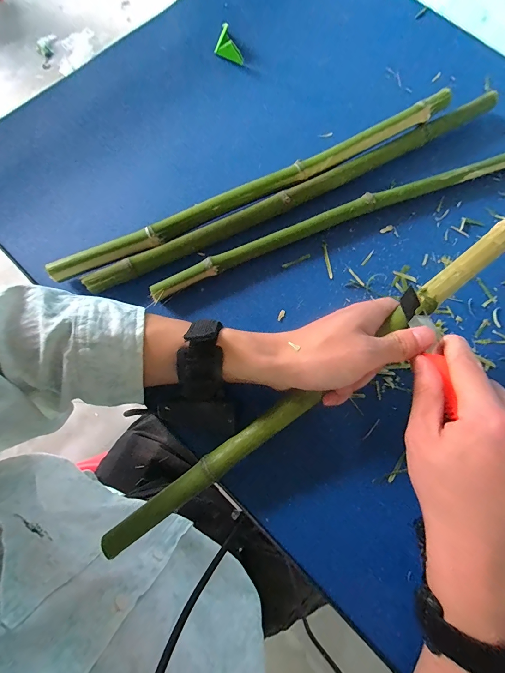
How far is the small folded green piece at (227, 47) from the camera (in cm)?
39.1
